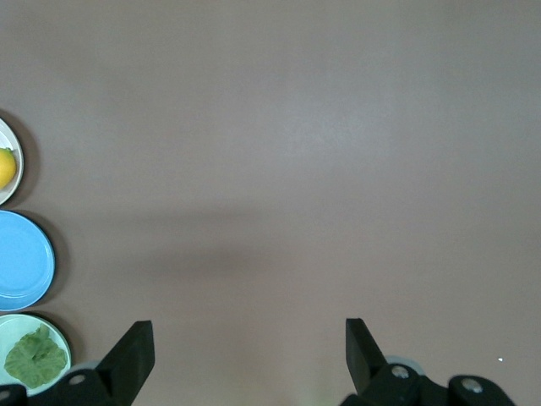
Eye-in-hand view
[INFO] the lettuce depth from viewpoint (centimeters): 64
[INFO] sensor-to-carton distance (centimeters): Not found
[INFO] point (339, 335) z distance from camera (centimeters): 66
